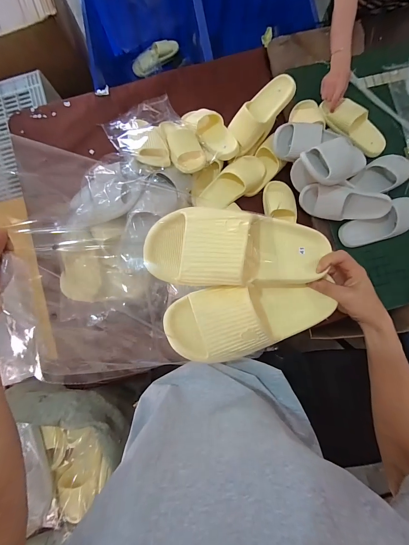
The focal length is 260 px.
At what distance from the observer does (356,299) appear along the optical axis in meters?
0.383

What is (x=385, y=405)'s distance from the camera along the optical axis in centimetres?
36.6

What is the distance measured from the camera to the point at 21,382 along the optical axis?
2.695 ft

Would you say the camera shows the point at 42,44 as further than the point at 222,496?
Yes

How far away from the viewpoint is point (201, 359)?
0.361 metres

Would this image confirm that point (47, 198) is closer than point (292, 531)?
No

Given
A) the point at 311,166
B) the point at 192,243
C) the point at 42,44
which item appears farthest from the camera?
the point at 42,44

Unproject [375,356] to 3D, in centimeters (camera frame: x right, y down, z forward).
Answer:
(25.7, 12.6, 38.5)

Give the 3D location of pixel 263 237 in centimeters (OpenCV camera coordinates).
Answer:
(8.5, -4.9, 36.6)

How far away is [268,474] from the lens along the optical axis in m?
0.222

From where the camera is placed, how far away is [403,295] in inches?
35.32

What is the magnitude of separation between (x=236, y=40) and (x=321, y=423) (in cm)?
192.9

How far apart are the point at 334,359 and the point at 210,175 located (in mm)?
698

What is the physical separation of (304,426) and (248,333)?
18.4 centimetres

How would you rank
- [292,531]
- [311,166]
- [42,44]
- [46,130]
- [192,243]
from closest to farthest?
[292,531]
[192,243]
[311,166]
[46,130]
[42,44]

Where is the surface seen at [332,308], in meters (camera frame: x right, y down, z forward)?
(0.194, 0.054, 0.387)

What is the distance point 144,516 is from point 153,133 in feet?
2.782

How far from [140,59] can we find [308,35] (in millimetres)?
1076

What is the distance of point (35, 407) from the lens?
0.751 meters

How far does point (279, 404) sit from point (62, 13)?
1.640 m

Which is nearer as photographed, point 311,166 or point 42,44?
point 311,166

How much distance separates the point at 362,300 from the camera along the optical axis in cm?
38.2

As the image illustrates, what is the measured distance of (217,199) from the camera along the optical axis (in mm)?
843
